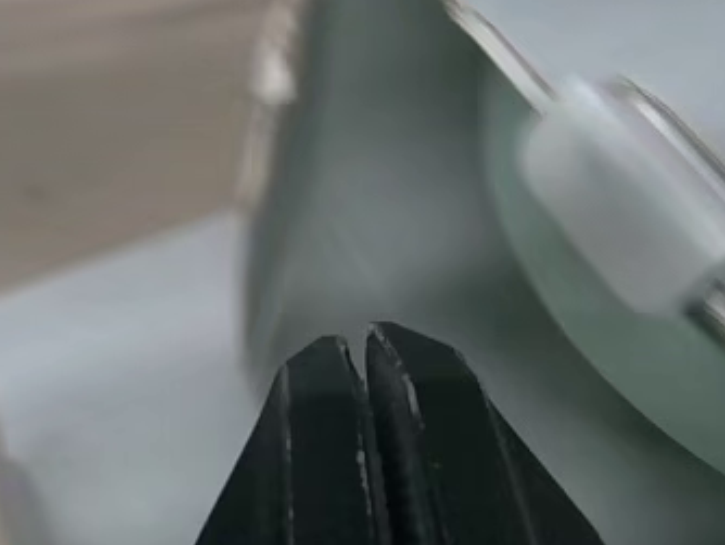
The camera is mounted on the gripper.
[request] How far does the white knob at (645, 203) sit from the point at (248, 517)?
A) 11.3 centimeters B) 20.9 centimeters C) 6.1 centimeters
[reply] C
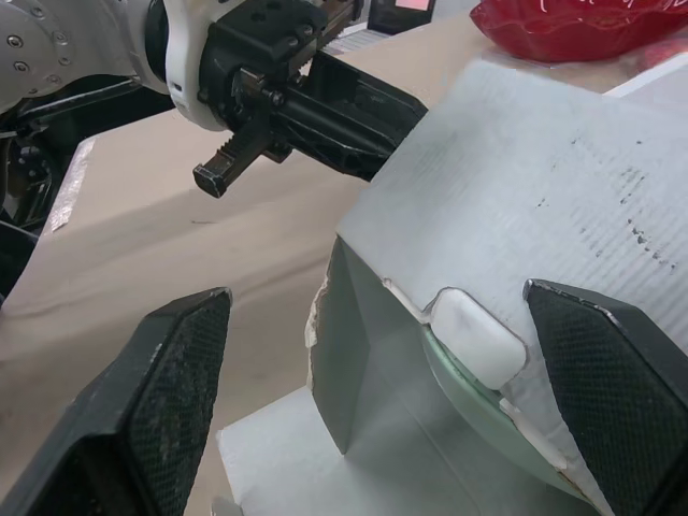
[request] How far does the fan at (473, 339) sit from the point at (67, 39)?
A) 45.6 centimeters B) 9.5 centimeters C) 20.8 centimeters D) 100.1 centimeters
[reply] C
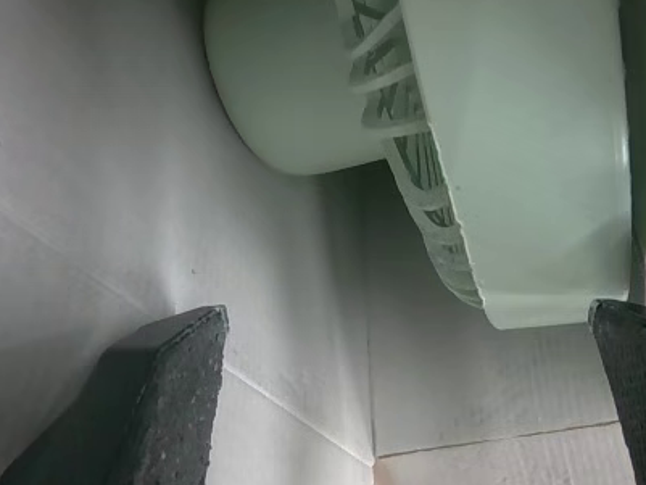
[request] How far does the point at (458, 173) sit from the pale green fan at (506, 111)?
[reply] 1.1 centimeters.
